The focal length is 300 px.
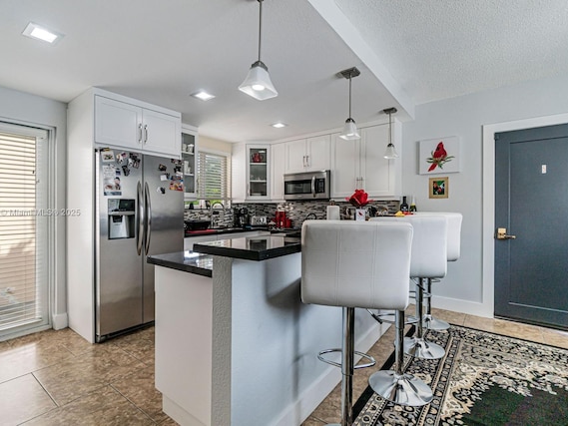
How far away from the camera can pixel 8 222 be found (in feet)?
9.17

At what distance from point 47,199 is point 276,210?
10.4 feet

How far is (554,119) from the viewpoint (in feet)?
10.1

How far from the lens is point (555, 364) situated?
7.89 feet

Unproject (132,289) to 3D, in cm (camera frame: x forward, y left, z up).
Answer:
(291, 150, -76)

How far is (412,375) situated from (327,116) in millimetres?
2757

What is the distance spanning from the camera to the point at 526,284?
129 inches

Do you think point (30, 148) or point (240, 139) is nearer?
point (30, 148)

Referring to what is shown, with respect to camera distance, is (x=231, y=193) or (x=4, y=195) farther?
(x=231, y=193)

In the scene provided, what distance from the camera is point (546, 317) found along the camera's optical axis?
10.4 feet

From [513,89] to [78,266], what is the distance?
15.8 feet

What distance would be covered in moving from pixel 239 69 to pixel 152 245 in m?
1.89

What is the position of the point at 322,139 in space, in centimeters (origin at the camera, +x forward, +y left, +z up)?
(431, -54, 105)

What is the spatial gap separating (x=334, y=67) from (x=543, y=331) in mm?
3238

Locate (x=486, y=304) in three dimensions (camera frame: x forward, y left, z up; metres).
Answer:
(3.47, -2.25, -1.03)

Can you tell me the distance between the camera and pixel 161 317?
1716mm

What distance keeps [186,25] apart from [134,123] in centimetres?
151

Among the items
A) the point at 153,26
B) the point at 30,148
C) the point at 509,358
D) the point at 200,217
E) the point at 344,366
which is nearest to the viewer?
the point at 344,366

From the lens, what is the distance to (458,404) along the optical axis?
1.89 m

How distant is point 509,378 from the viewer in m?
2.19

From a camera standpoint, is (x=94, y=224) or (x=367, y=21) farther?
(x=94, y=224)

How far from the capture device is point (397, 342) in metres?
1.99

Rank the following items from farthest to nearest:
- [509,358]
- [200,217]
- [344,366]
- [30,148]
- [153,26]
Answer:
[200,217] > [30,148] > [509,358] > [153,26] > [344,366]
